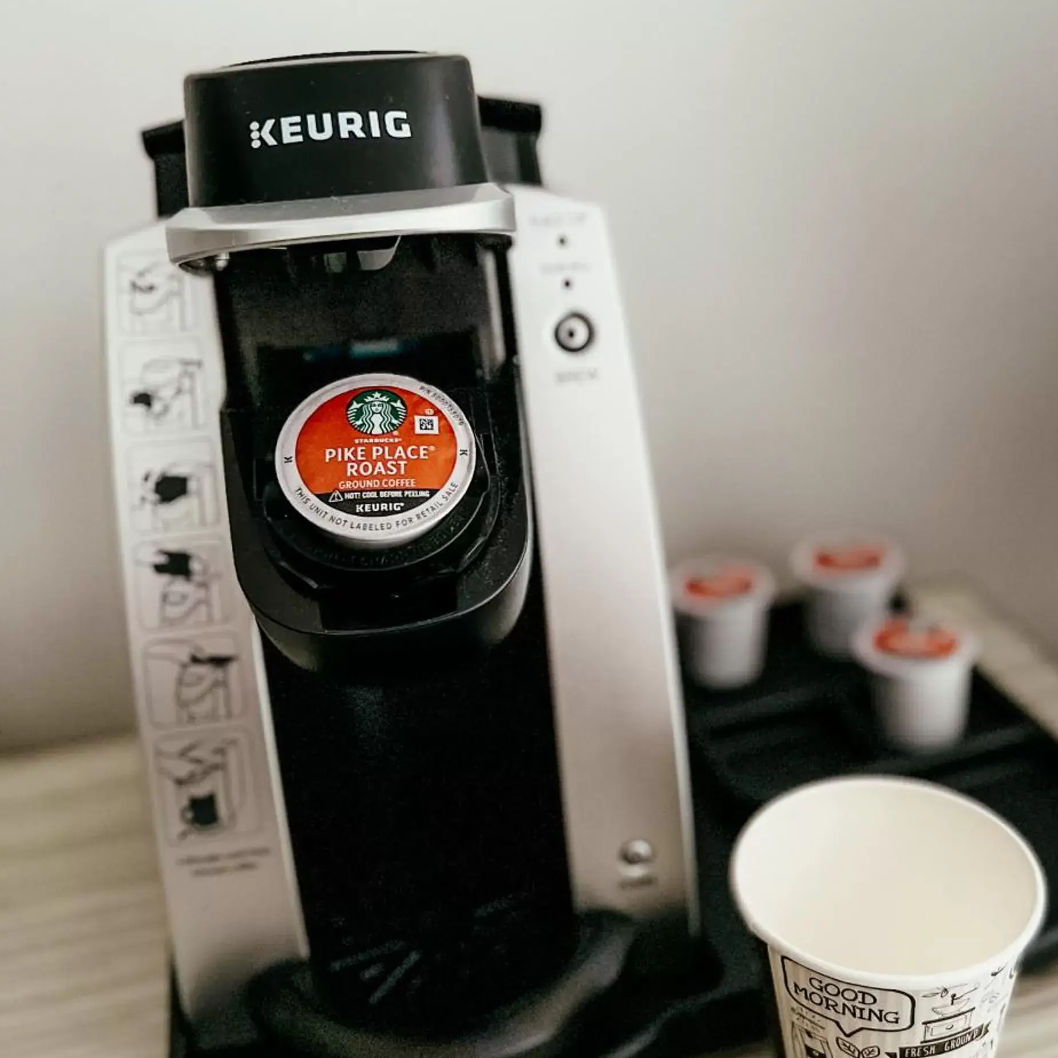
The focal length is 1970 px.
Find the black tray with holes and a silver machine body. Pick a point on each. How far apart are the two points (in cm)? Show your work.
Black tray with holes: at (726, 967), depth ~ 55.3 cm
Silver machine body: at (224, 631), depth ~ 52.3 cm
Offset across the image ~ 16.6 cm
Depth offset = 55.3 - 52.3 = 3.0 cm
Total distance = sqrt(offset across the image**2 + depth offset**2) = sqrt(16.6**2 + 3.0**2) = 16.9 cm
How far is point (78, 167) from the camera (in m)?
0.646
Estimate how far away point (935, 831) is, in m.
0.539
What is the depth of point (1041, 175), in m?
0.741
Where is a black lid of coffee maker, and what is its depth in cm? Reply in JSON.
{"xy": [332, 126], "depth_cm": 45.9}
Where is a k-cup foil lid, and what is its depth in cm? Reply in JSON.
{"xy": [375, 458], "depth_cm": 47.3}
